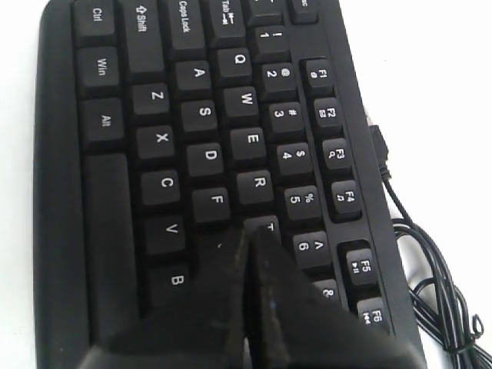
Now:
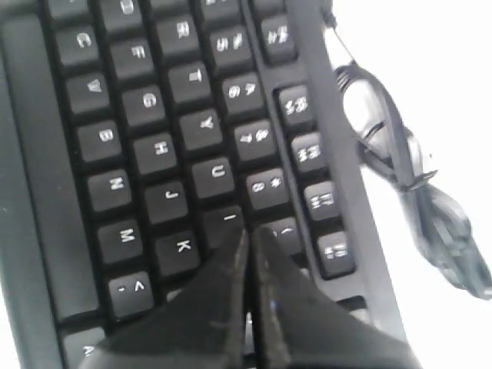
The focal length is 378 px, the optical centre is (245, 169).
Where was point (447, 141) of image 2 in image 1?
[486, 300]
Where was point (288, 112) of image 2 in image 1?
[355, 272]
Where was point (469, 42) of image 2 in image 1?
out of view
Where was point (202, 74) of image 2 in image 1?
[276, 224]
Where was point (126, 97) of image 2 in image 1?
[201, 241]
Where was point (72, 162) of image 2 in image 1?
[140, 305]
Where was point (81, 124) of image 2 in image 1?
[153, 263]
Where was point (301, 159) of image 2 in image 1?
[366, 323]
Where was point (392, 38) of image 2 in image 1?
[440, 193]
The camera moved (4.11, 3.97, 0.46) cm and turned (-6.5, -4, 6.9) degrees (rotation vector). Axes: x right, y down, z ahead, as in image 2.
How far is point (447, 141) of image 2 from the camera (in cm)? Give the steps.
Match in image 1: (486, 300)
Lens distortion: small
Corrected for the turn = (486, 300) rotated by (6.5, 4, -6.9) degrees = (529, 227)
Parallax in y = 227 - 141 = 86 px
Pixels from centre = 227 - 169 = 58 px
Depth = (focal length × move down - pixels from centre × move ahead) / parallax = (378 × 3.97 - 58 × 0.46) / 86 = (1500.66 - 26.68) / 86 = 1473.98 / 86 = 17.1 cm
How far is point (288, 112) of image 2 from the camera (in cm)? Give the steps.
Match in image 1: (355, 272)
Lens distortion: small
Corrected for the turn = (355, 272) rotated by (6.5, 4, -6.9) degrees = (391, 214)
Parallax in x = 391 - 288 = 103 px
Pixels from centre = 391 - 245 = 146 px
Depth = (focal length × move right - pixels from centre × move ahead) / parallax = (378 × 4.11 - 146 × 0.46) / 103 = (1553.58 - 67.16) / 103 = 1486.42 / 103 = 14.4 cm
